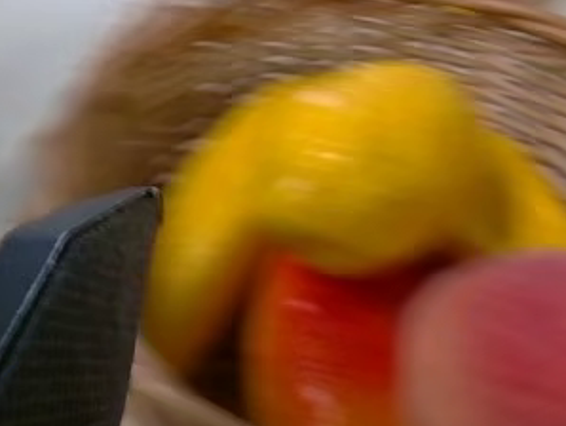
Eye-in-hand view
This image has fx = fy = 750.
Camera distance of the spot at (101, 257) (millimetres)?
The camera is 83 mm from the spot at (101, 257).
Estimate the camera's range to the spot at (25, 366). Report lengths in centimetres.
It's roughly 6.6 cm from the lens.
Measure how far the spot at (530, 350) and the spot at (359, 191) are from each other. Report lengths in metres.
About 0.056 m apart.
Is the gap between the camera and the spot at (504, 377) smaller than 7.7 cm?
no
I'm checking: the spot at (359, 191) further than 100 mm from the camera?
yes
